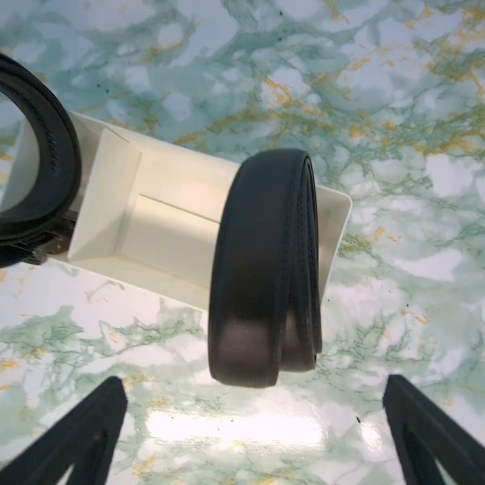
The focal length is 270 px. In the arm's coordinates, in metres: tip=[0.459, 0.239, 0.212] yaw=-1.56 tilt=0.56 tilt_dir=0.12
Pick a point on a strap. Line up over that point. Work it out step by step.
Strap: pixel (263, 305)
Where the gripper would land: (253, 360)
Error right in the image: about 0.004 m
Error up in the image: about 0.025 m
Image right, in the arm's axes = (cos(yaw), sin(yaw)) = (cos(-1.56), sin(-1.56)) = (0.011, -1.000)
Image up, in the arm's axes = (-sin(yaw), cos(yaw)) = (1.000, 0.011)
Move = error right * image right + error up * image up = 0.004 * (0.011, -1.000) + 0.025 * (1.000, 0.011) = (0.025, -0.004) m
Target = tip + move = (0.459, 0.239) + (0.025, -0.004) = (0.484, 0.235) m
Distance to move = sqrt(0.025^2 + (-0.004)^2) = 0.025 m
Lined up already (within 0.02 m)? 0.025 >= 0.02, so no
